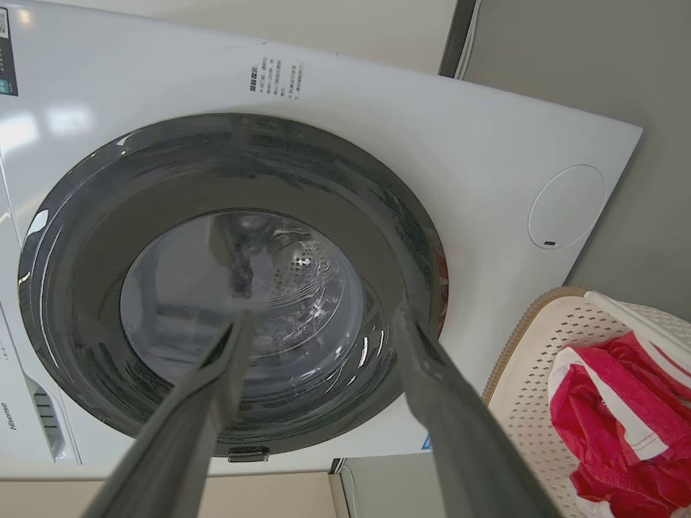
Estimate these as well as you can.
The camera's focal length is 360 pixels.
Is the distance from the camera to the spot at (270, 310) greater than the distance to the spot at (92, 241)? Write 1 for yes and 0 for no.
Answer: 1
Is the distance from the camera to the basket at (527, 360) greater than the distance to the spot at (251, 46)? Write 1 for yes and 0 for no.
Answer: 1
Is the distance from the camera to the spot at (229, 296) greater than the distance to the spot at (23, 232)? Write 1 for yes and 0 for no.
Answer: 1
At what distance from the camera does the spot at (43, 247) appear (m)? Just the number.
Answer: 0.323
